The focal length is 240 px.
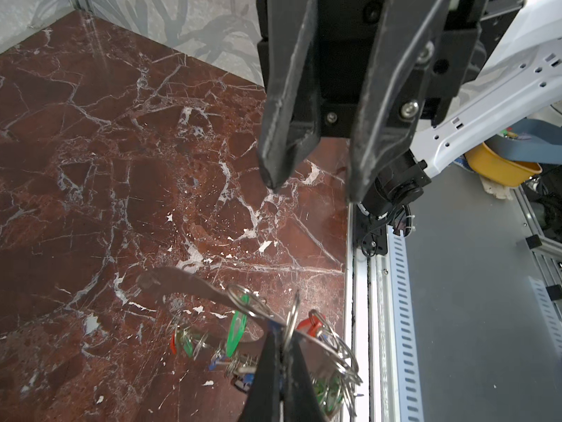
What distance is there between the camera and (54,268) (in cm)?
30.6

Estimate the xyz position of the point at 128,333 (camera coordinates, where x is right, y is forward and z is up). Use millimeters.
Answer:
(-190, 296, -142)

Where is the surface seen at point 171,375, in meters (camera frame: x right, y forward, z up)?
(-0.133, 0.289, -0.186)

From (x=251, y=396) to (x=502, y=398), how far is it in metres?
0.553

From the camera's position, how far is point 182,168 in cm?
42.9

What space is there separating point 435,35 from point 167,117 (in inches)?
19.47

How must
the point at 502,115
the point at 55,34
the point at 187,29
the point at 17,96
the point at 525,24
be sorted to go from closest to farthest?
the point at 525,24, the point at 502,115, the point at 17,96, the point at 55,34, the point at 187,29

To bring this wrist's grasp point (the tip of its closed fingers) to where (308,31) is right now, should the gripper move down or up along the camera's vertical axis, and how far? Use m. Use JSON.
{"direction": "up", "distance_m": 0.118}

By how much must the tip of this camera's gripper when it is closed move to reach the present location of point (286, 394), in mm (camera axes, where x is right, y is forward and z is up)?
(2, -29, 3)

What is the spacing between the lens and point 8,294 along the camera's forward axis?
0.282 meters

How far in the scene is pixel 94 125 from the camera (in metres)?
0.420

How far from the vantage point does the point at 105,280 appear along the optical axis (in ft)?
1.035

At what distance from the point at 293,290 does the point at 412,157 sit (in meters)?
0.272

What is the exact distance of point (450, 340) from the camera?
0.414 metres

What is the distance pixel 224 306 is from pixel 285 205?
0.659 feet

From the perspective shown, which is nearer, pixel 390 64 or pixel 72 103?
pixel 390 64

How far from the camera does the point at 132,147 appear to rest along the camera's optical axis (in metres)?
0.420

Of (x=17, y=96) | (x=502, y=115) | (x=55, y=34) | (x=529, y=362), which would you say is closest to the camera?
(x=502, y=115)

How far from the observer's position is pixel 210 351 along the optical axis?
1.014 ft

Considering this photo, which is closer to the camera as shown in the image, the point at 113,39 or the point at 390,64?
the point at 390,64

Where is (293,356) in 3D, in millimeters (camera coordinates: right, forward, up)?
(4, 77, -44)

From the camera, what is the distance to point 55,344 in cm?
27.3

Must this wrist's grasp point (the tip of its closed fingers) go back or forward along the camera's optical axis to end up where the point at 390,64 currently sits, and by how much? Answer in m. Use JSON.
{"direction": "back", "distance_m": 0.022}

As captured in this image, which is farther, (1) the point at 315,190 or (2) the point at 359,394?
(1) the point at 315,190

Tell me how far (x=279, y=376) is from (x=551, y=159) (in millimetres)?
799

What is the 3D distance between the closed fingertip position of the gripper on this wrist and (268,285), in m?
0.286

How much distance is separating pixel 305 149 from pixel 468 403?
49.2 centimetres
